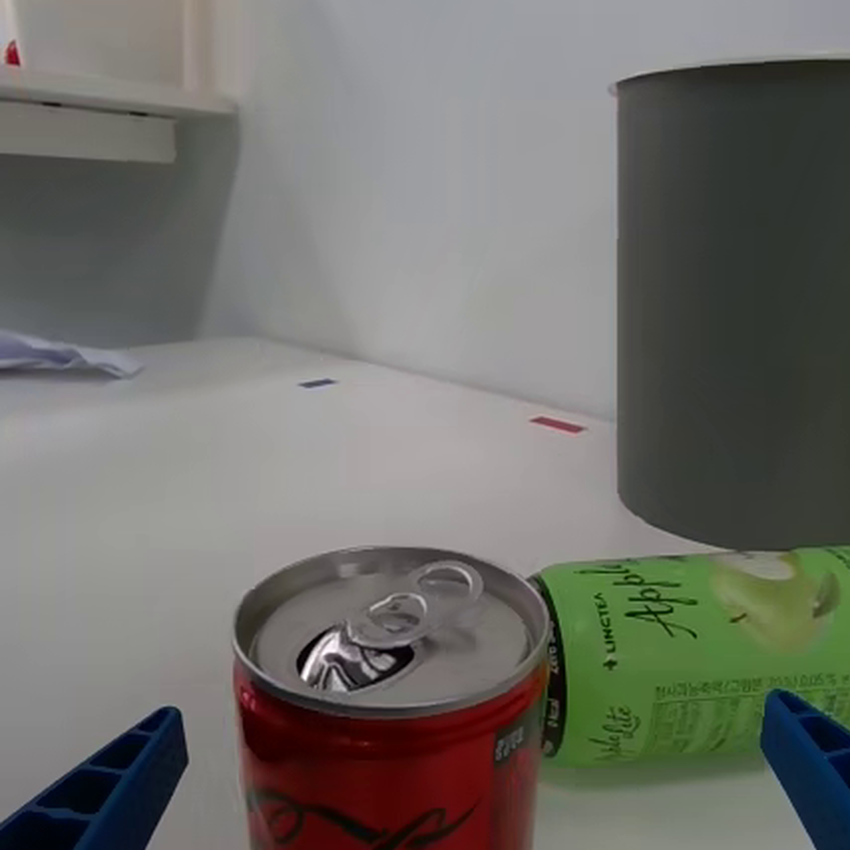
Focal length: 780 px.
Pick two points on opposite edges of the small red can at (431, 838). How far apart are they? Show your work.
Actual span ~ 4.8 cm
Opposite edges: (249, 838), (532, 838)
Apparent span = 532 - 249 = 283 px
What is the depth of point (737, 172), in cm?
34.3
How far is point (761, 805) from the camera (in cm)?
23.7
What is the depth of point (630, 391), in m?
0.44
